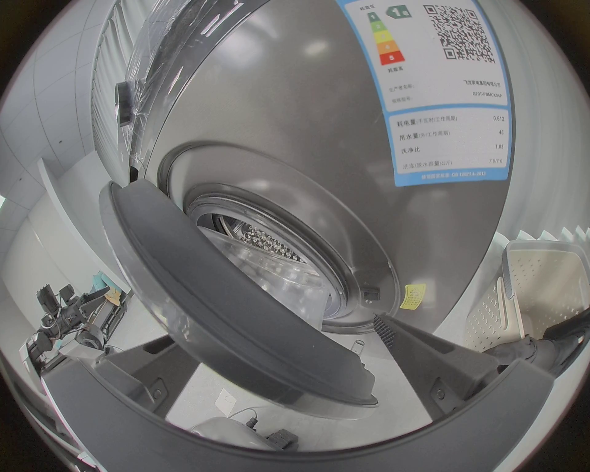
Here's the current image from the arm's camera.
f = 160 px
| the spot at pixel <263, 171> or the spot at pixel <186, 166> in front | the spot at pixel <263, 171> |
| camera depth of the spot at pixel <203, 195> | 18 cm |
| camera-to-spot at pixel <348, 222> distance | 11 cm |
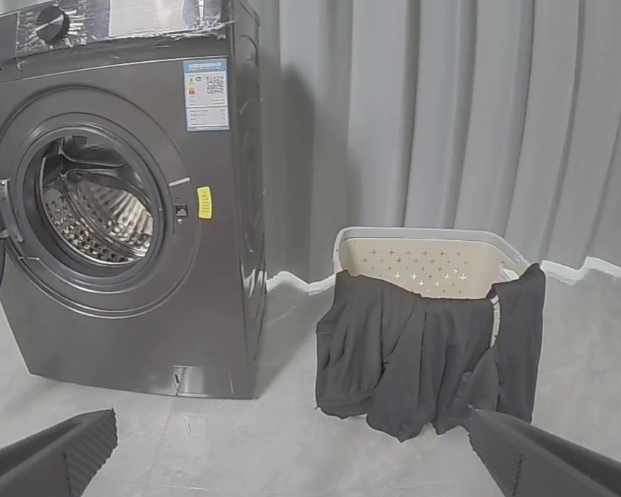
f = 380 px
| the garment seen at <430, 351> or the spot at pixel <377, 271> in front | the garment seen at <430, 351> |
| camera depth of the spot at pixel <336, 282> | 67 cm |
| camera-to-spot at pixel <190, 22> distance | 48 cm |
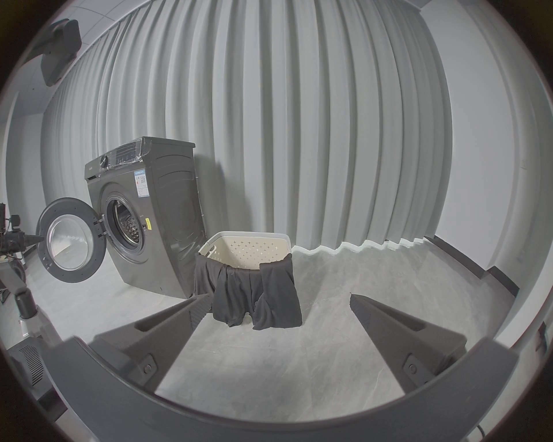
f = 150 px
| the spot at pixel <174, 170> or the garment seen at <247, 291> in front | the garment seen at <247, 291> |
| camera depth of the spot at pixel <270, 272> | 50 cm |
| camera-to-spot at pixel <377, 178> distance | 99 cm |
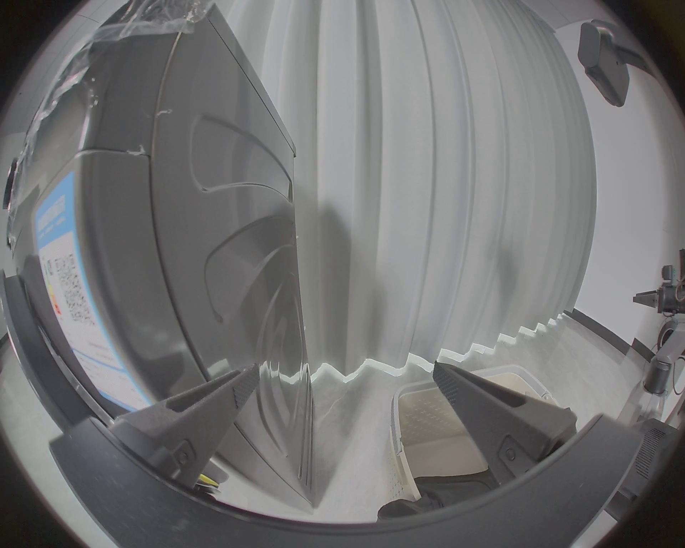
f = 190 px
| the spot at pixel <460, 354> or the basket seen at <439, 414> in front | the basket seen at <439, 414> |
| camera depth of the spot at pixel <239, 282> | 14 cm |
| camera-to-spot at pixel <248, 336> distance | 15 cm |
